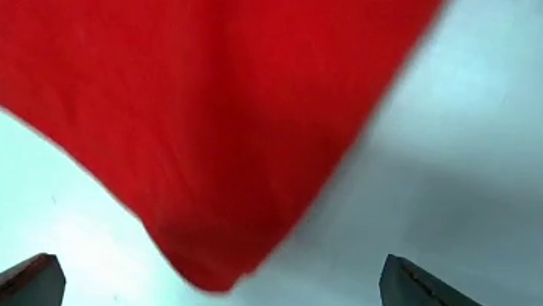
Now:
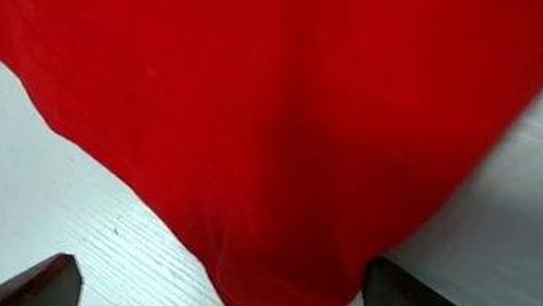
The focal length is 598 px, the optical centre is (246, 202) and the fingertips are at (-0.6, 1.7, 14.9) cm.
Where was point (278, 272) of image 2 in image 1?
[210, 217]
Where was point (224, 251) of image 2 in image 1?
[162, 205]
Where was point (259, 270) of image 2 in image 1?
[197, 218]
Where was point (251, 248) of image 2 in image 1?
[189, 199]
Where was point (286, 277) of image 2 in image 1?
[219, 221]
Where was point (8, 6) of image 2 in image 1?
out of view
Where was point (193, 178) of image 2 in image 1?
[126, 137]
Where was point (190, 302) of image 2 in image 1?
[130, 260]
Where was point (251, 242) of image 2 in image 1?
[188, 193]
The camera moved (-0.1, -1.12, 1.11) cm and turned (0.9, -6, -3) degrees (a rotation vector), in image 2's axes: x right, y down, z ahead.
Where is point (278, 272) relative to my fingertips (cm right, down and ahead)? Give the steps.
Match in image 1: (210, 217)
Lens distortion: small
Without the rotation = (210, 217) rotated by (-0.9, 6, 3) degrees = (272, 226)
Parallax in y = 226 - 272 = -46 px
Pixels from centre = 226 - 202 = 24 px
Depth = (focal length × move down - pixels from centre × move ahead) / parallax = (598 × (-1.12) - 24 × 1.11) / (-46) = (-669.76 - 26.64) / (-46) = -696.4 / (-46) = 15.1 cm
Right of the camera = (x - centre x) × depth / focal length = (278 - 246) × 15.1 / 598 = 0.8 cm
Down from the camera = (y - centre y) × depth / focal length = (272 - 202) × 15.1 / 598 = 1.8 cm
Offset = (right, down, depth) - fingertips = (0.8, 1.8, 15.1) - (-0.6, 1.7, 14.9) = (1.4, 0.1, 0.2) cm
Would the fingertips close on that exact spot? yes
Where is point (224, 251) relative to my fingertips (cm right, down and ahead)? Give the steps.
Match in image 1: (162, 205)
Lens distortion: small
Without the rotation = (162, 205) rotated by (-0.9, 6, 3) degrees = (225, 212)
Parallax in y = 212 - 251 = -39 px
Pixels from centre = 212 - 202 = 10 px
Depth = (focal length × move down - pixels from centre × move ahead) / parallax = (598 × (-1.12) - 10 × 1.11) / (-39) = (-669.76 - 11.1) / (-39) = -680.86 / (-39) = 17.5 cm
Right of the camera = (x - centre x) × depth / focal length = (224 - 246) × 17.5 / 598 = -0.6 cm
Down from the camera = (y - centre y) × depth / focal length = (251 - 202) × 17.5 / 598 = 1.4 cm
Offset = (right, down, depth) - fingertips = (-0.6, 1.4, 17.5) - (-0.6, 1.7, 14.9) = (0.0, -0.3, 2.6) cm
Would the fingertips close on that exact spot? no
